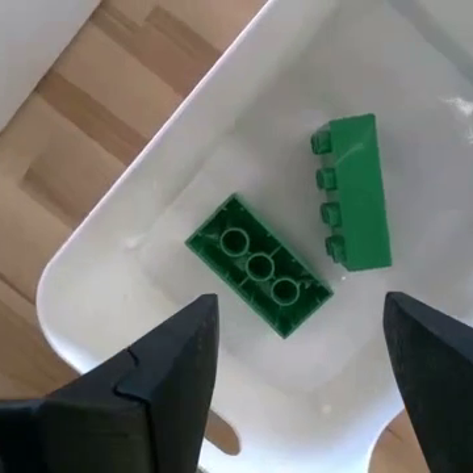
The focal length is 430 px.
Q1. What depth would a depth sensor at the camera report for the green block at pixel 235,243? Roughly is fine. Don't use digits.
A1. two hundred millimetres

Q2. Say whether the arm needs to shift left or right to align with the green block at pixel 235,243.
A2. left

